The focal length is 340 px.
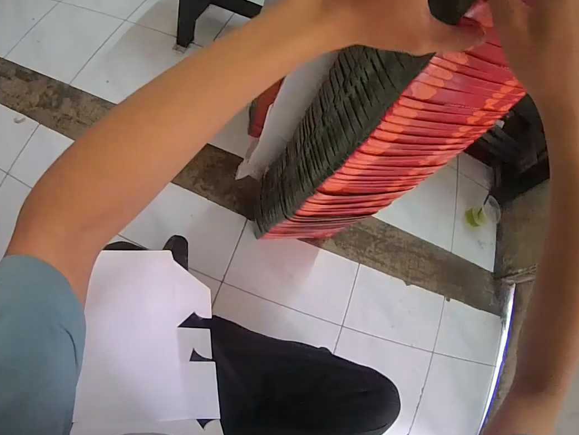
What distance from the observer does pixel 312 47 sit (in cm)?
19.6

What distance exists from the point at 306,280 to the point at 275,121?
1.350ft

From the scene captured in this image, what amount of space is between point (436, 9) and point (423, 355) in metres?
0.854

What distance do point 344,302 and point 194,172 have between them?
46.6cm

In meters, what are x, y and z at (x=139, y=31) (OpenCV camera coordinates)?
(-0.446, -0.556, 0.843)

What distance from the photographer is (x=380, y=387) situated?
1.786 feet

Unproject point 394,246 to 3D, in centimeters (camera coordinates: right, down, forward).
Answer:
(28.2, 7.9, 88.7)

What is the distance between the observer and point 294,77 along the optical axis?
1.315ft

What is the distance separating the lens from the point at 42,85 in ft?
2.245

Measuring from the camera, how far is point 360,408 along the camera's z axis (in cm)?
51.8

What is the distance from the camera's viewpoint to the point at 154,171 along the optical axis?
0.209m

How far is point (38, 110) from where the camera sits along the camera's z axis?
0.665m

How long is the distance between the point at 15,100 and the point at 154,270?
66.1cm

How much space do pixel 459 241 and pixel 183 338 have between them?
32.90 inches

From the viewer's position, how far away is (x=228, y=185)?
77.5 centimetres

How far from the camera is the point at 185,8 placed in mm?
729

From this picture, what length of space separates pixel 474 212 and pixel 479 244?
115 millimetres

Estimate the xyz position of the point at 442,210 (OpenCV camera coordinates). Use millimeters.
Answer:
(468, -14, 966)
